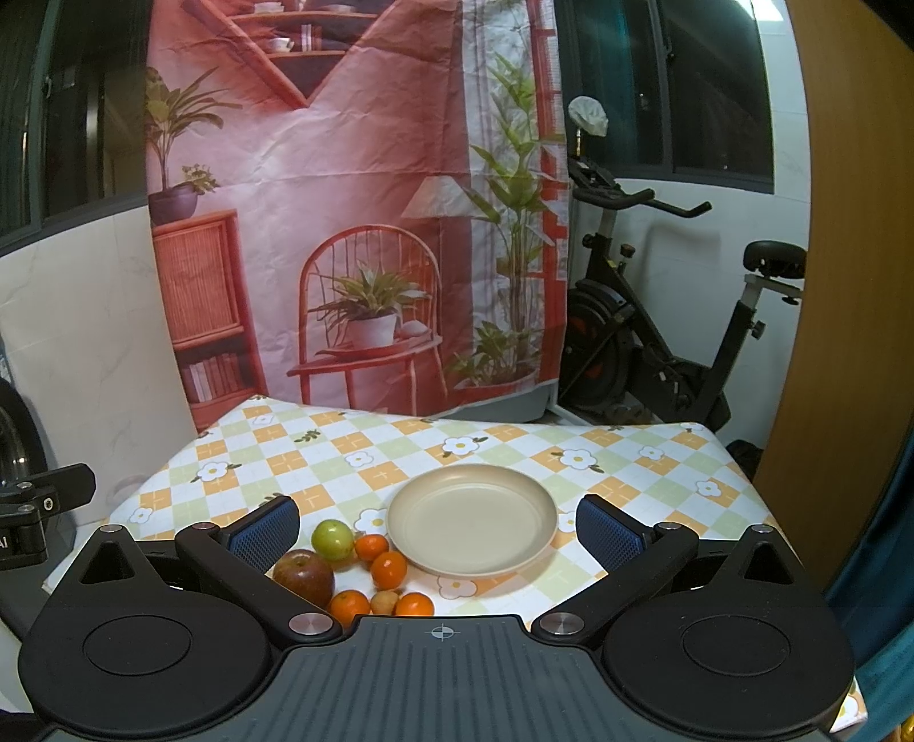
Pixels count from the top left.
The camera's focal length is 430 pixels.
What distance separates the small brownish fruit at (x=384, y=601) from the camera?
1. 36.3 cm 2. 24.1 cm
1
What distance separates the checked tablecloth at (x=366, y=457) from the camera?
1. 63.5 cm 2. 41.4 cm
1
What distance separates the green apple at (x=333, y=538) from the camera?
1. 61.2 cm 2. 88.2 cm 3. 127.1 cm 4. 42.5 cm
4
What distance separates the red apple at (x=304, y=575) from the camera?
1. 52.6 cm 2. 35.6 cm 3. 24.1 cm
2
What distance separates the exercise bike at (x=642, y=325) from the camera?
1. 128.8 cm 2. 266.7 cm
1
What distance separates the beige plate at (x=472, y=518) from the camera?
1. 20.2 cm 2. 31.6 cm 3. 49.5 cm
3
